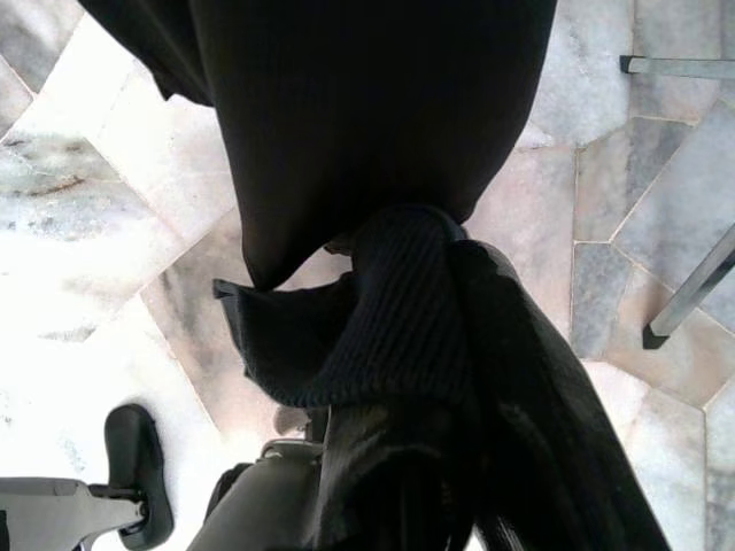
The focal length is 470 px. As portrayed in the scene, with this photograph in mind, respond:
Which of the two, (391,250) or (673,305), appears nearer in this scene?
(391,250)

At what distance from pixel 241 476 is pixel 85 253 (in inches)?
23.15

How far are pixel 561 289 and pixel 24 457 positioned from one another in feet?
2.559

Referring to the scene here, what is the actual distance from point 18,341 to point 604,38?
0.972 meters

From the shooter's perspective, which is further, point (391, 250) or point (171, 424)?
point (171, 424)

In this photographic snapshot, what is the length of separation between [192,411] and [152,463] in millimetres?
79

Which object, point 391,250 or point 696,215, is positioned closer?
point 391,250

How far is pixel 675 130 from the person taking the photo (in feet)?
2.284

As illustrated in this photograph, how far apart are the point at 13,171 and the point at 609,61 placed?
90.8 cm

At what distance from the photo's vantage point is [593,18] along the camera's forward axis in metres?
0.717

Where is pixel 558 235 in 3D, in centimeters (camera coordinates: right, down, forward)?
(27.5, -4.9, 67.5)

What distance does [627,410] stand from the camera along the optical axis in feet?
2.142

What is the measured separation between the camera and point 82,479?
0.627 m

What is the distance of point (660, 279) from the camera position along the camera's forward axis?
0.670m

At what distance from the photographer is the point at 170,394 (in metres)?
0.641

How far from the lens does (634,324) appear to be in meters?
0.663

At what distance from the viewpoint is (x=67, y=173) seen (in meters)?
0.680

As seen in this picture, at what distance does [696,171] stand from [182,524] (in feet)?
2.907

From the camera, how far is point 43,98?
69.3 centimetres

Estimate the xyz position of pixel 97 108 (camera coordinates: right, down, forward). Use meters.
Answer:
(-0.405, -0.241, 0.689)

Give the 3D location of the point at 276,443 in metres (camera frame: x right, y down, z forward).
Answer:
(-0.041, 0.077, 0.206)
